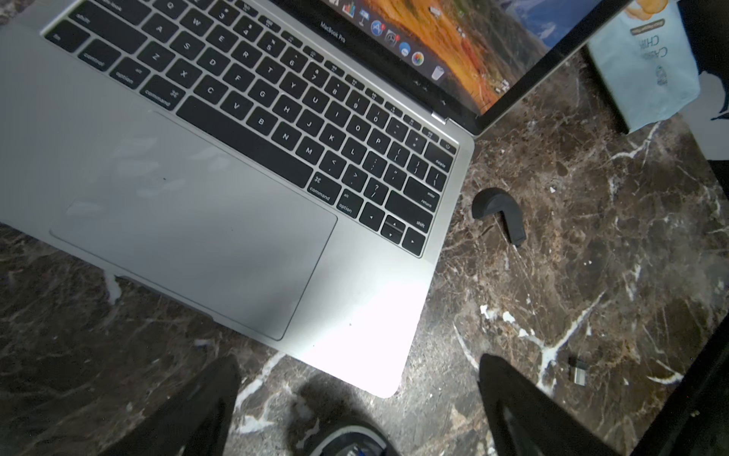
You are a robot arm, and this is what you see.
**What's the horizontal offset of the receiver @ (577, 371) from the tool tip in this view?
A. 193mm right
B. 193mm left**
A

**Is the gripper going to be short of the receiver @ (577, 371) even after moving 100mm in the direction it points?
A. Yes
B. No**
B

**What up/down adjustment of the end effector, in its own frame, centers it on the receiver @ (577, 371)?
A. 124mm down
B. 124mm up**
A

